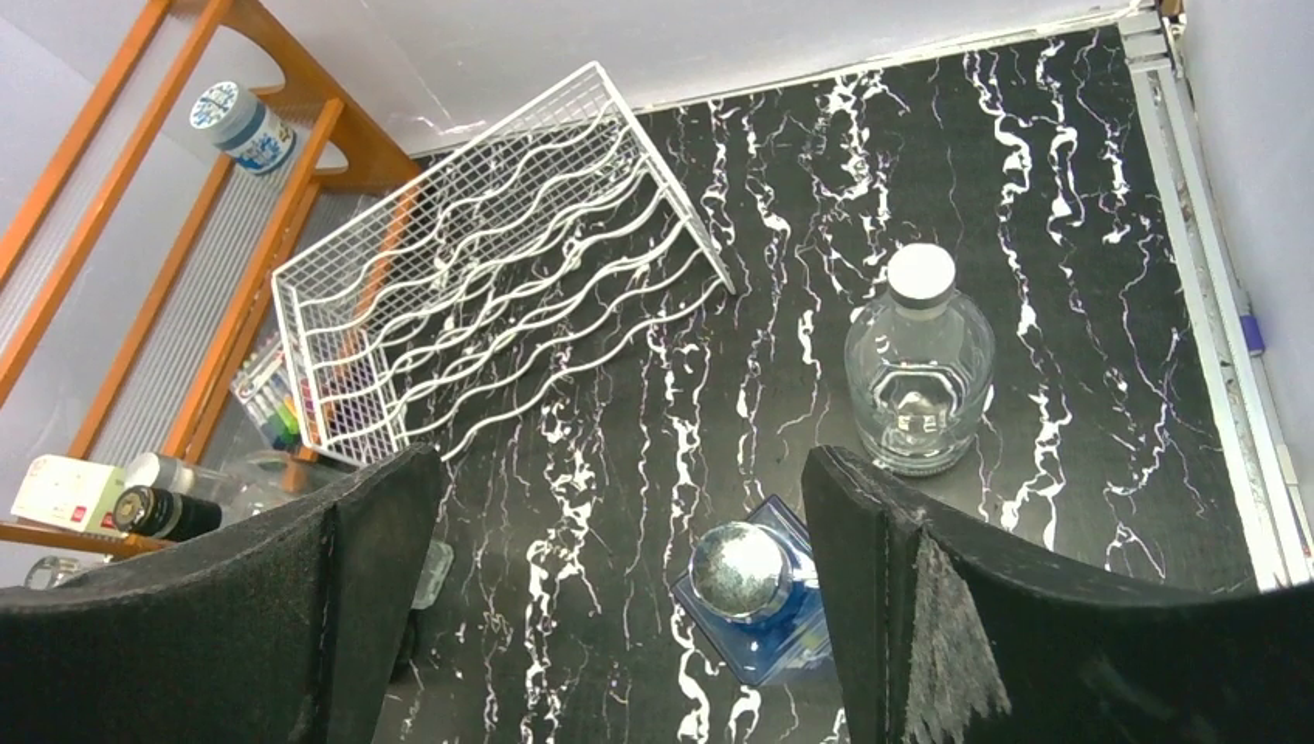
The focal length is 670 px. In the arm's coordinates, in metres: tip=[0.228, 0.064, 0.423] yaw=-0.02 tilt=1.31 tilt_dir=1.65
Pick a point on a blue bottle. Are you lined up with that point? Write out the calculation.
Blue bottle: pixel (746, 589)
Where the gripper would land if it went straight down: (734, 541)
Offset right in the picture ≈ 0.003 m
Offset up in the picture ≈ -0.017 m
Picture right, in the arm's axes = (cos(yaw), sin(yaw)) = (cos(-0.02), sin(-0.02)) = (1.000, -0.020)
Picture up, in the arm's axes = (-sin(yaw), cos(yaw)) = (0.020, 1.000)
Move = offset right × picture right + offset up × picture up = 0.003 × (1.000, -0.020) + (-0.017) × (0.020, 1.000) = (0.003, -0.017) m
New position = tip + move = (0.228, 0.064) + (0.003, -0.017) = (0.231, 0.047) m
Length of the move = √(0.003² + (-0.017)²) = 0.017 m
Lined up (within 0.02 m)? 0.017 < 0.02, so yes
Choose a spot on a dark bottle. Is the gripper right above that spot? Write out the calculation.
Dark bottle: pixel (157, 512)
Where the gripper would land if it went straight down: (734, 541)
Offset right in the picture ≈ -0.358 m
Offset up in the picture ≈ 0.046 m
Picture right, in the arm's axes = (cos(yaw), sin(yaw)) = (cos(-0.02), sin(-0.02)) = (1.000, -0.020)
Picture up, in the arm's axes = (-sin(yaw), cos(yaw)) = (0.020, 1.000)
Move = offset right × picture right + offset up × picture up = -0.358 × (1.000, -0.020) + 0.046 × (0.020, 1.000) = (-0.357, 0.053) m
New position = tip + move = (0.228, 0.064) + (-0.357, 0.053) = (-0.129, 0.117) m
Length of the move = √((-0.357)² + 0.053²) = 0.361 m
Lined up (within 0.02 m)? 0.361 ≥ 0.02, so no
